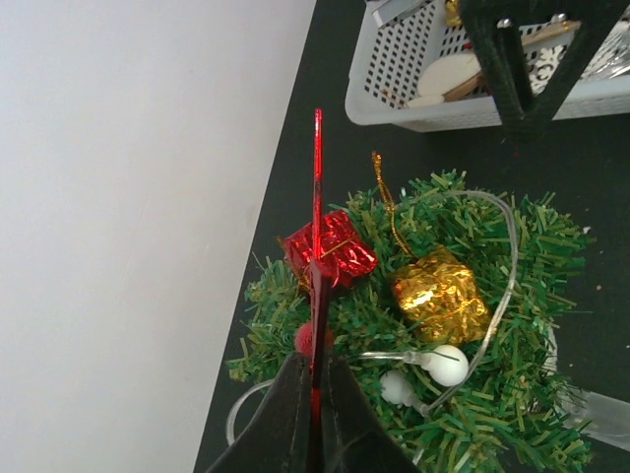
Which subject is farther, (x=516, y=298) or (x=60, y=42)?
(x=60, y=42)

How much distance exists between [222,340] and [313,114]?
40.5cm

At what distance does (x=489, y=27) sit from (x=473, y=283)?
0.120 metres

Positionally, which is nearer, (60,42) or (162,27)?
(60,42)

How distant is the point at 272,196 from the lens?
2.175 feet

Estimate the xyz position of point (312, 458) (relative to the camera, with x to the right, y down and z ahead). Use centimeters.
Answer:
(-0.1, 4.0, 7.0)

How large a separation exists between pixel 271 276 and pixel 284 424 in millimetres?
164

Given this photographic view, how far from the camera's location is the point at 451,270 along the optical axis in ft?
0.531

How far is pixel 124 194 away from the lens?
51.7cm

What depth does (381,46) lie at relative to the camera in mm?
468

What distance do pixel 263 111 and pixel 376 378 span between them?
58.8cm

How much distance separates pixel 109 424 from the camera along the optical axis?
0.525 m

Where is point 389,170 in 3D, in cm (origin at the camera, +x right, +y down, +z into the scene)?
(9.6, -9.1, 51.3)

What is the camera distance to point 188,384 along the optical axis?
60.5cm

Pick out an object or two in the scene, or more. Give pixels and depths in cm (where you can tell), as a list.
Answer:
- thin red ornament (317, 197)
- gold foil box (440, 292): 16.1 cm
- red foil box (335, 247): 17.4 cm

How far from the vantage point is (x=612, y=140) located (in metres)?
0.353

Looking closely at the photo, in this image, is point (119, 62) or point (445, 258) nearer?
point (445, 258)

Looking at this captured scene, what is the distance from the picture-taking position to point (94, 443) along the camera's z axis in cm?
51.3
